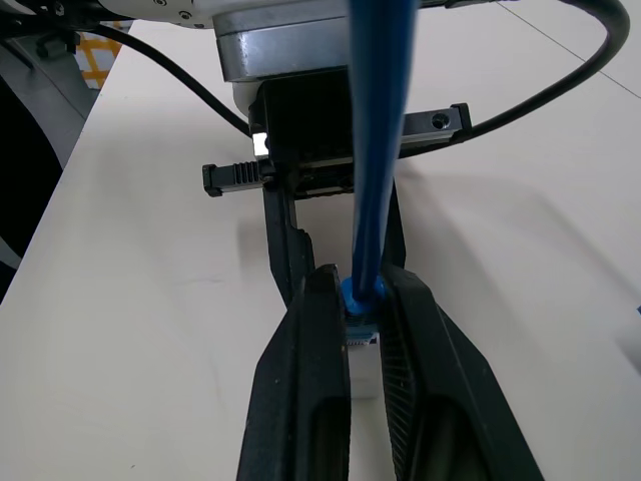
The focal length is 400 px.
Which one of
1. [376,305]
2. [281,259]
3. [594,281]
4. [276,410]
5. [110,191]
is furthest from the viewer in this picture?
[110,191]

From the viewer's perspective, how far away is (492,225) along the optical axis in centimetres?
20.5

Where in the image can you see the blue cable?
(376,150)

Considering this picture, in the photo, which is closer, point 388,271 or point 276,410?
point 276,410

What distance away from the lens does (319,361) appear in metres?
0.064

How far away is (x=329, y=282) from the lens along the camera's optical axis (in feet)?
0.262

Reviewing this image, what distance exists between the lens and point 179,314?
0.180 m

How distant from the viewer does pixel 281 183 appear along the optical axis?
141mm

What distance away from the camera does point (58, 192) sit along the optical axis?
236mm

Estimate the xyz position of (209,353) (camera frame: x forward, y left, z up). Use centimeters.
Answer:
(16.7, 4.5, -4.8)

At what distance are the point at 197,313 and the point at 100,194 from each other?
0.109 m

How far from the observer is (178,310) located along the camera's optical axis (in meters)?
0.181

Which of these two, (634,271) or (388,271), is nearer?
(388,271)

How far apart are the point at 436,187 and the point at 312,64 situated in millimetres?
140

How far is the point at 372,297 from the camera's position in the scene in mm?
82

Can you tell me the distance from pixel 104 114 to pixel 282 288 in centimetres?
23.6

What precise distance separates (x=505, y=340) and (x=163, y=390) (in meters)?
0.142

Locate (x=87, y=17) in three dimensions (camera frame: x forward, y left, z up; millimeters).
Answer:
(169, 98, 96)
